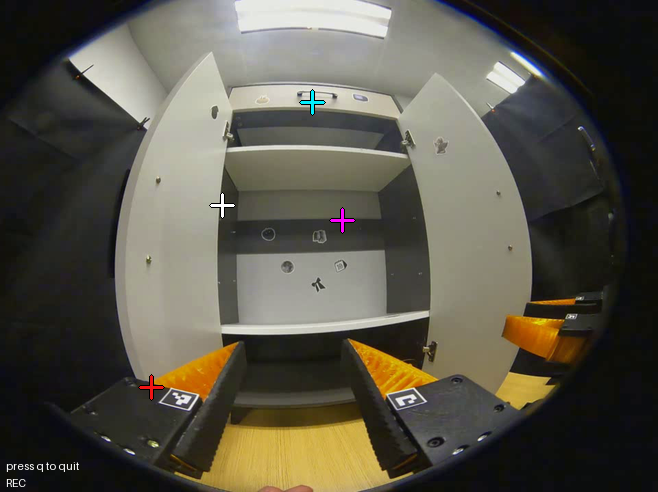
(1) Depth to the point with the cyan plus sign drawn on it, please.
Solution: 0.42 m from the camera.
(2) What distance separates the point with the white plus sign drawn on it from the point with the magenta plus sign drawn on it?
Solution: I get 0.34 m.
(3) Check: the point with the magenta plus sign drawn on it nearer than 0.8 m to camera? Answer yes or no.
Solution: yes
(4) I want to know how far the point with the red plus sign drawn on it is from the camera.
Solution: Estimated at 0.05 m.
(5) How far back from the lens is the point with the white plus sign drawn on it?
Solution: Looks like 0.41 m.
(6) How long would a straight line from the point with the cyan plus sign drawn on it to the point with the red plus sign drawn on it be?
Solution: About 0.59 m.
